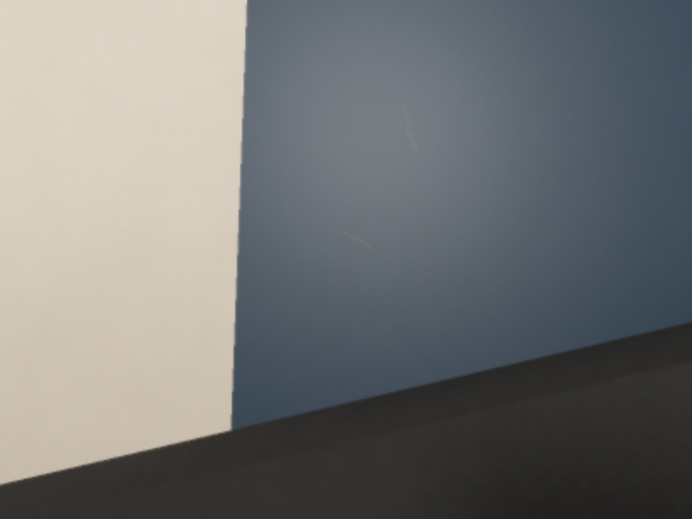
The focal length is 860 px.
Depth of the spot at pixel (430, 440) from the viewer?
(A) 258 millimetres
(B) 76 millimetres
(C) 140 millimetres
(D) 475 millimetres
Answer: (C)
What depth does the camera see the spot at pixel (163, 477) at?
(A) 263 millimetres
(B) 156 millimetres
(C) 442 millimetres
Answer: (B)
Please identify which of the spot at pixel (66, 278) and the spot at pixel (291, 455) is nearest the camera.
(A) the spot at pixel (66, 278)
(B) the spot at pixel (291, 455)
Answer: (B)
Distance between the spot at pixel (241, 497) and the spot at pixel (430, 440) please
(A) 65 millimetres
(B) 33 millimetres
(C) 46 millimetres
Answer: (B)
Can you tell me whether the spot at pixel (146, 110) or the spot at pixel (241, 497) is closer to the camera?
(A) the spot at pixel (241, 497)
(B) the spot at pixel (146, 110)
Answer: (A)
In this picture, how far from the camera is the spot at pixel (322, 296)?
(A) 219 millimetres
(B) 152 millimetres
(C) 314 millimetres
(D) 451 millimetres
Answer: (A)
